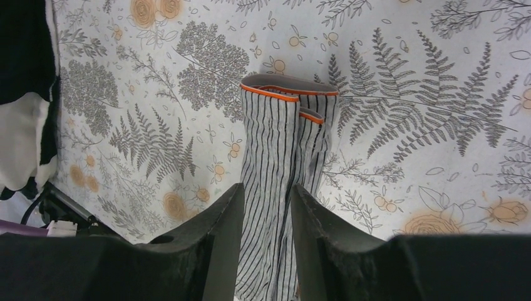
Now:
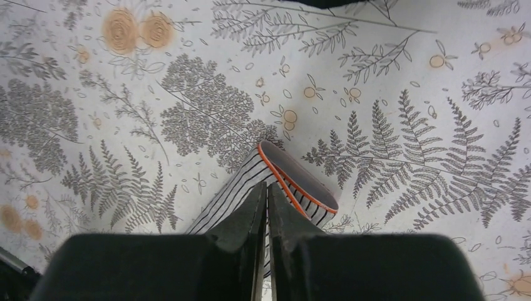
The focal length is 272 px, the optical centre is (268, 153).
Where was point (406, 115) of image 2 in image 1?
[380, 52]
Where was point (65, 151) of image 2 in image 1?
[110, 116]
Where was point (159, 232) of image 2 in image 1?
[182, 180]
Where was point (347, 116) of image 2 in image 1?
[327, 60]
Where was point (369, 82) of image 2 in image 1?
[345, 25]
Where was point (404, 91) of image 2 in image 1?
[376, 30]
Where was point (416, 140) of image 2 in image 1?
[390, 75]
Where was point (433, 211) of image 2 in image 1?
[411, 143]
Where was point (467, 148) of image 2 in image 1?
[439, 78]
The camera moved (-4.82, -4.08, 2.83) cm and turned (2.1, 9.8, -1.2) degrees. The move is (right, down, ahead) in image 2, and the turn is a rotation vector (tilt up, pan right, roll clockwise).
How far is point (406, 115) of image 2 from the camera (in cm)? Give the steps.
Same point in image 1: (380, 52)
Lens distortion: small
Without the rotation = (380, 52) rotated by (-2.1, -9.8, 1.2) degrees = (330, 70)
Parallax in x = 330 - 406 = -76 px
Pixels from centre = 330 - 268 = 62 px
Depth = (focal length * move right - pixels from centre * move ahead) / parallax = (272 * (-4.82) - 62 * 2.83) / (-76) = (-1311.04 - 175.46) / (-76) = -1486.5 / (-76) = 19.6 cm
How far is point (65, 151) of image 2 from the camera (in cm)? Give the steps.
Same point in image 1: (110, 116)
Lens distortion: small
Without the rotation = (110, 116) rotated by (-2.1, -9.8, 1.2) degrees = (42, 118)
Parallax in y = 118 - 151 = -33 px
Pixels from centre = 118 - 153 = -35 px
Depth = (focal length * move down - pixels from centre * move ahead) / parallax = (272 * (-4.08) - (-35) * 2.83) / (-33) = (-1109.76 - (-99.05)) / (-33) = -1010.71 / (-33) = 30.6 cm
